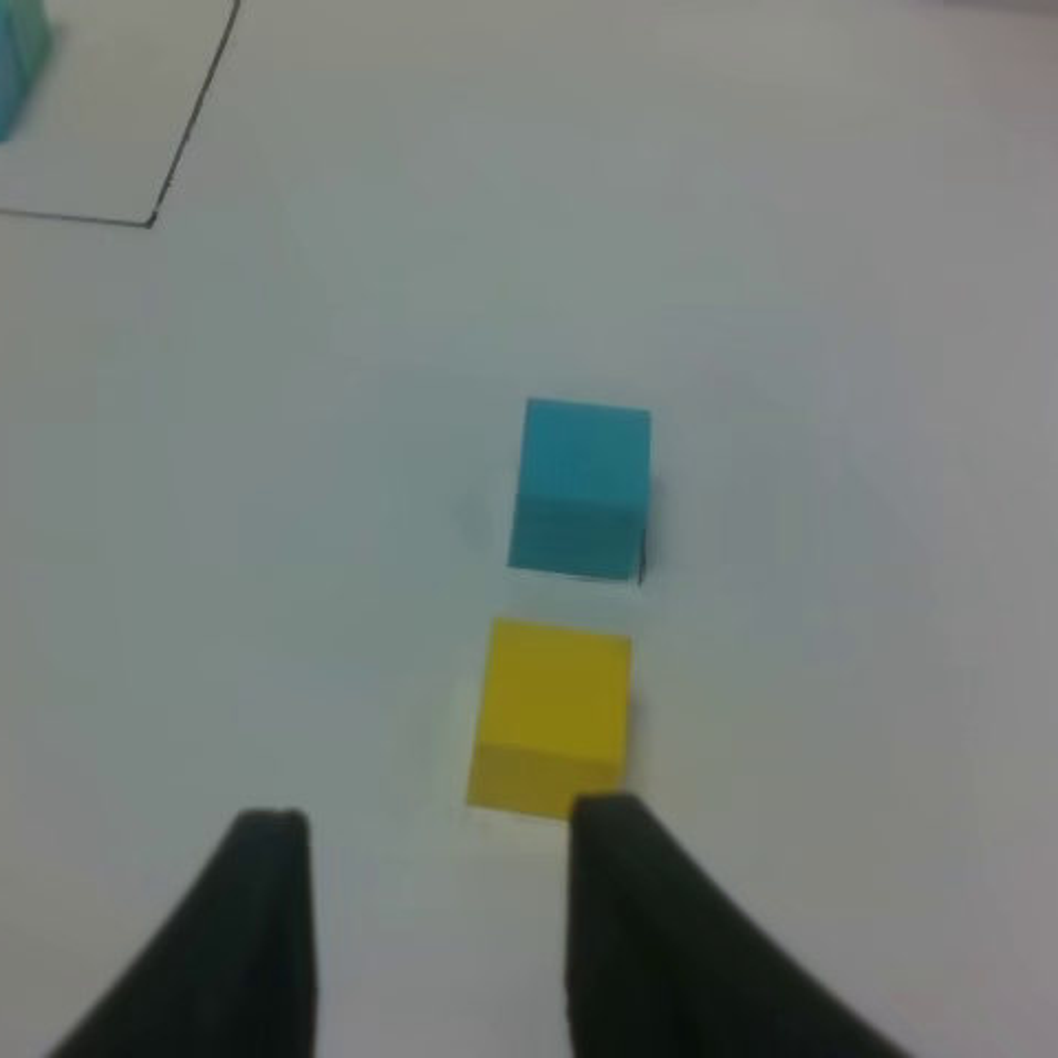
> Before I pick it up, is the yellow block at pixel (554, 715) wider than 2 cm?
yes
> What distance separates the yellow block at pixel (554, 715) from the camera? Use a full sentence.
The yellow block at pixel (554, 715) sits 36.4 cm from the camera.
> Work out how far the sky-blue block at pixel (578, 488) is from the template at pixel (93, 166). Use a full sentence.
The direct distance between the sky-blue block at pixel (578, 488) and the template at pixel (93, 166) works out to 29.2 cm.
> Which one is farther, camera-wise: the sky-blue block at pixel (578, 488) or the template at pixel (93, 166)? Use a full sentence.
Depth comparison of the sky-blue block at pixel (578, 488) and the template at pixel (93, 166): the farther is the template.
